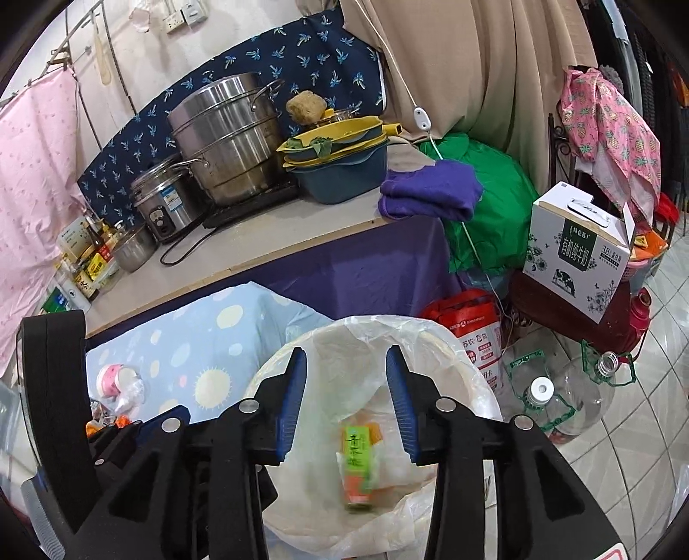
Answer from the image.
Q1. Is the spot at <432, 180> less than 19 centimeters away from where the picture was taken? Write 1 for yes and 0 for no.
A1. 0

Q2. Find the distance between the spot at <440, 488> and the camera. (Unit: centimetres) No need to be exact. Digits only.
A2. 5

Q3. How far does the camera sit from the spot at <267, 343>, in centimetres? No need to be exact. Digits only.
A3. 40

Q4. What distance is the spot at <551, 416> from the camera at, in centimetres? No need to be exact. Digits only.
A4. 38

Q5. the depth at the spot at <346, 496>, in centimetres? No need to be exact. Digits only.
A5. 29

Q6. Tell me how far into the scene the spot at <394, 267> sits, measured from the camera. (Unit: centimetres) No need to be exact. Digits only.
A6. 64

